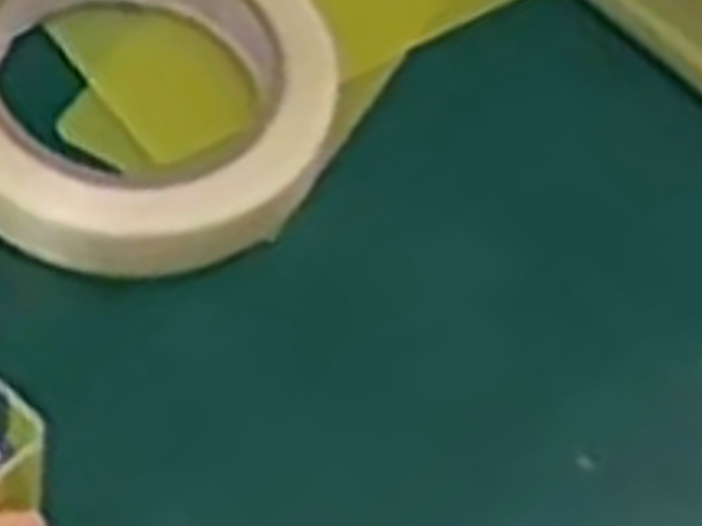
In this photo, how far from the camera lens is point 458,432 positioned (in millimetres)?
564

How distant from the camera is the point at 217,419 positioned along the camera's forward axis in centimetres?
55.6

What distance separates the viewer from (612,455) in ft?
1.842

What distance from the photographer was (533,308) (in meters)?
0.587

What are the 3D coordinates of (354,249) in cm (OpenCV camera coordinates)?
(0.1, -0.4, 59.5)

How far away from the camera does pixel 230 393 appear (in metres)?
0.561

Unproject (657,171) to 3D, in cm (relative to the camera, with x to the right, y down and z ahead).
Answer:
(8.4, -2.6, 62.3)

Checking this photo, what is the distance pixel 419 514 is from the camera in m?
0.552

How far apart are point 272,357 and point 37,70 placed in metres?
0.112

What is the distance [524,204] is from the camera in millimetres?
608

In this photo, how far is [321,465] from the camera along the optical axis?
1.829ft

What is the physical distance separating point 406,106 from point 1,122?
12.0cm

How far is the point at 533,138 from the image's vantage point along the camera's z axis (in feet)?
2.036

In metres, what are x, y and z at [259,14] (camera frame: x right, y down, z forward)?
(-0.025, -0.069, 0.607)
